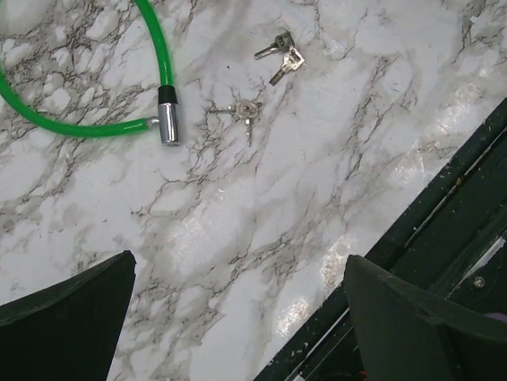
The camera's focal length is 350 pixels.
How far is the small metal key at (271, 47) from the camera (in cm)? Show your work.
Physical size ≈ 4.1 cm
Edges: (254, 55), (292, 39)
Apparent size = √((292 − 254)² + (55 − 39)²) = 41 px
Distance from the camera = focal length × physical size / apparent size = 350 × 4.1 / 41 = 35.0 cm
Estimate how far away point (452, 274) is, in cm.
35.7
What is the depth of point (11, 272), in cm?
40.2
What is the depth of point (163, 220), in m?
0.380
